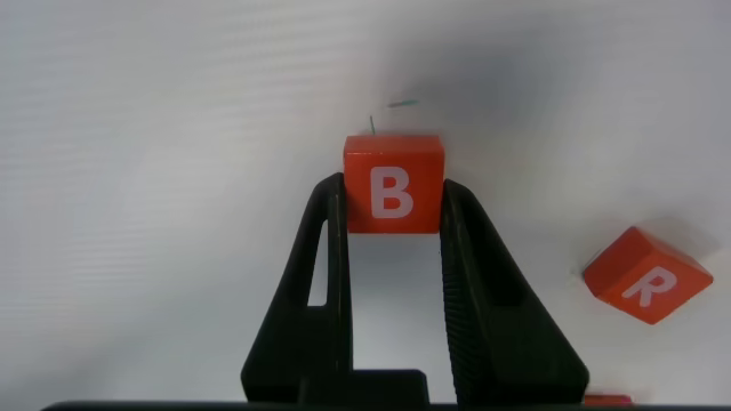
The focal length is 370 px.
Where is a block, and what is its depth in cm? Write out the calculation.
Position in the image: (394, 163)
Endpoints: (345, 184), (442, 184)
Size in the image = 442 - 345 = 97 px
Actual size ≈ 3.0 cm
Distance from the camera = focal length × actual size / size in the image = 370 × 3.0 / 97 = 11.4 cm
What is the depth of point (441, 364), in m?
0.194
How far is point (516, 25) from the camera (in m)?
0.117
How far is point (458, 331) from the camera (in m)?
0.089
